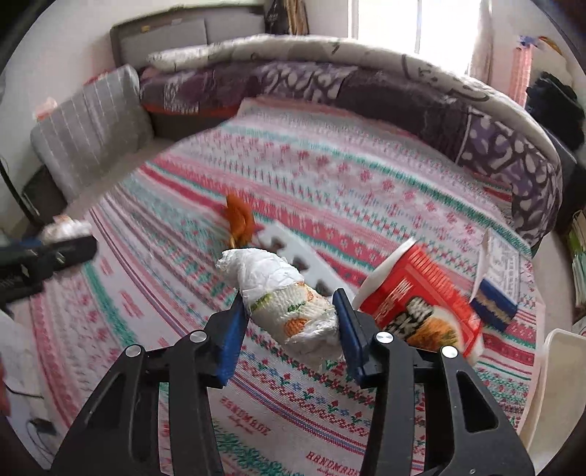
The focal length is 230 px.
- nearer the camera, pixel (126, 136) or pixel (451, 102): pixel (451, 102)
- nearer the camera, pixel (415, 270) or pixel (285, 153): pixel (415, 270)
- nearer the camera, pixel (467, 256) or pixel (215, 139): pixel (467, 256)
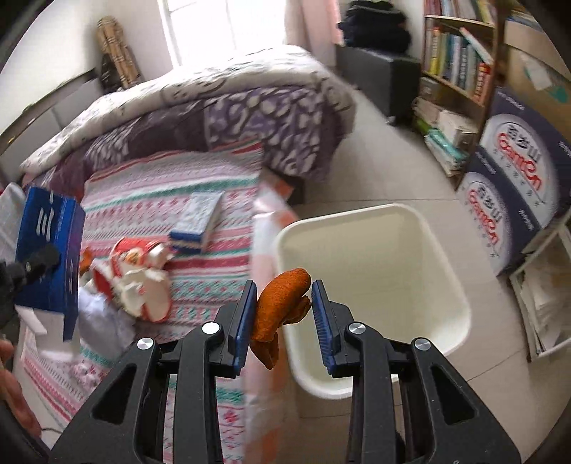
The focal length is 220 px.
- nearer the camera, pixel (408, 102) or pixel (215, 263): pixel (215, 263)
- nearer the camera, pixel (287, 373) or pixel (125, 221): pixel (287, 373)
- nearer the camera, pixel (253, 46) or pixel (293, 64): pixel (293, 64)
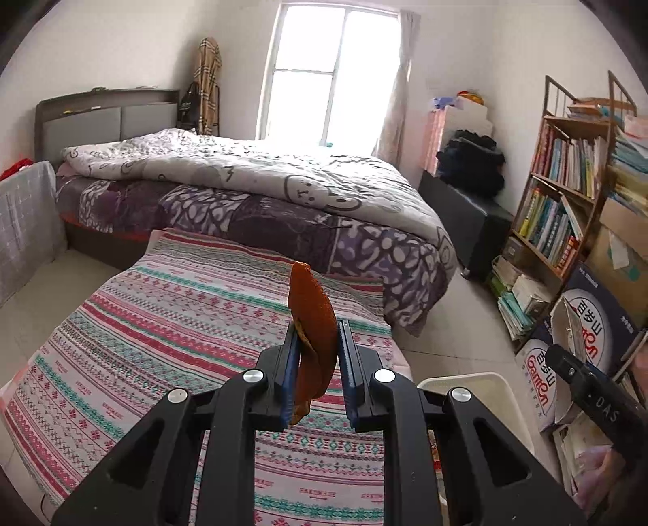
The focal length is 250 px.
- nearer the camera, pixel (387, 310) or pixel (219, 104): pixel (387, 310)
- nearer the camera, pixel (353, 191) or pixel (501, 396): pixel (501, 396)
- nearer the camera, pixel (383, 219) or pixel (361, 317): pixel (361, 317)
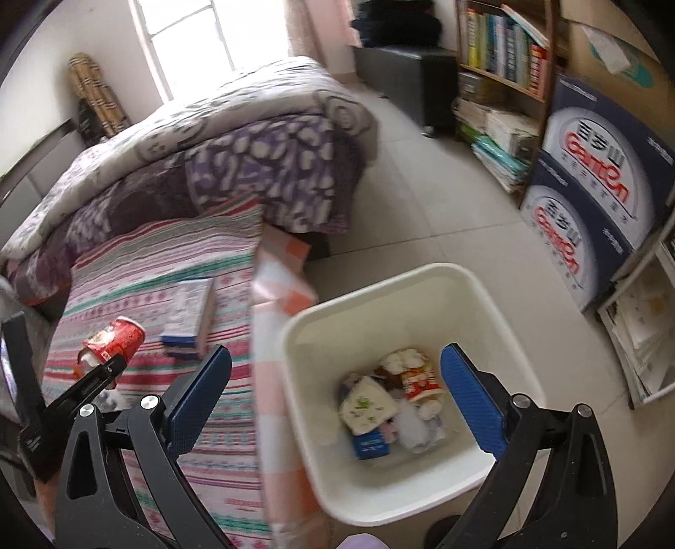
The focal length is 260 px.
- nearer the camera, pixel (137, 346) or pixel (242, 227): pixel (137, 346)
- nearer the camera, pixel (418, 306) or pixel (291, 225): pixel (418, 306)
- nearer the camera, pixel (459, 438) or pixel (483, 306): pixel (483, 306)
